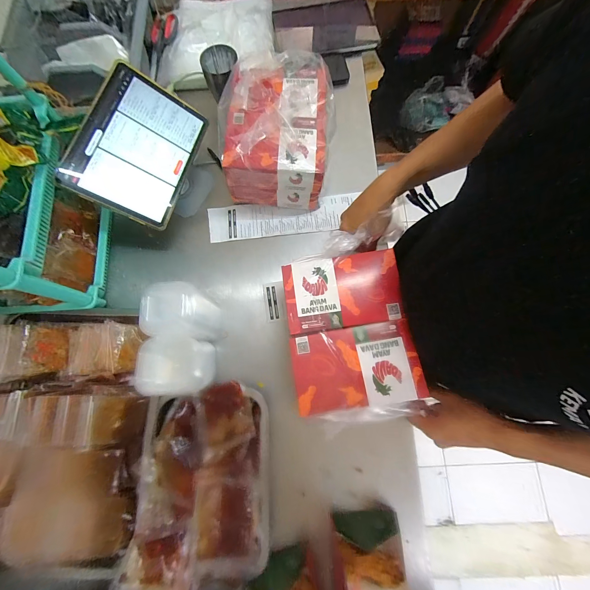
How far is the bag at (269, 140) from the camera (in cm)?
52.0
